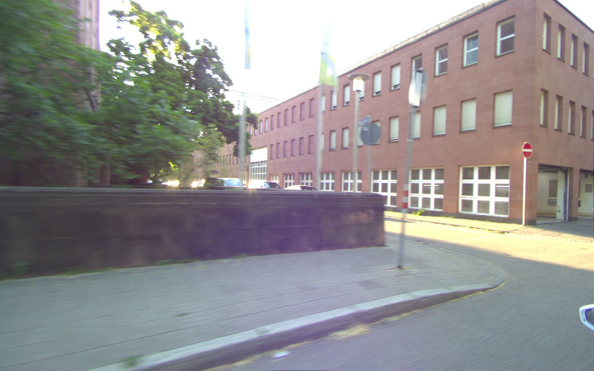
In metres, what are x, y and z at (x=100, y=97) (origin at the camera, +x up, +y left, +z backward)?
(2.30, 5.26, -8.06)

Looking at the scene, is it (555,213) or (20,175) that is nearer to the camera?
(20,175)

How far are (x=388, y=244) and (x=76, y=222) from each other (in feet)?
19.9

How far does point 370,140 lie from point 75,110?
723 cm

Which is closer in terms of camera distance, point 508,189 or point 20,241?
point 20,241

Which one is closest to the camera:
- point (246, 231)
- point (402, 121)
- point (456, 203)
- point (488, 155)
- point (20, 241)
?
point (20, 241)

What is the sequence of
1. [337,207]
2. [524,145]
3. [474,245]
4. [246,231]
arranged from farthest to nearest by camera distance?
[524,145] → [474,245] → [337,207] → [246,231]

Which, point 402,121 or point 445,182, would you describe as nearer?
point 445,182

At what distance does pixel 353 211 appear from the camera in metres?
6.82

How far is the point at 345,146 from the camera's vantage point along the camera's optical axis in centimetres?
2194

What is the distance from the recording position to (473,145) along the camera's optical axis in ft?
46.4

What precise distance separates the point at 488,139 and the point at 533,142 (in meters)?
1.60

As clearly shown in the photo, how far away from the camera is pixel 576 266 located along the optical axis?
19.5 ft

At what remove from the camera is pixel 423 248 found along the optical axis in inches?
289

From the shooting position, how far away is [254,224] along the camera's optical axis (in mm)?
5625

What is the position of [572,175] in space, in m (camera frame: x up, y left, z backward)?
(0.68, -16.33, -18.21)

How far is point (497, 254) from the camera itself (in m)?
7.00

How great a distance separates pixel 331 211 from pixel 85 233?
14.2ft

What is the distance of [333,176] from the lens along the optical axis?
75.6 ft

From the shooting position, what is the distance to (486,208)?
1380 cm

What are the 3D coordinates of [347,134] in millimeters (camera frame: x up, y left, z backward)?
(3648, -3451, -21764)

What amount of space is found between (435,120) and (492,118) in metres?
2.84

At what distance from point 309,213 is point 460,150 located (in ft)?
37.7
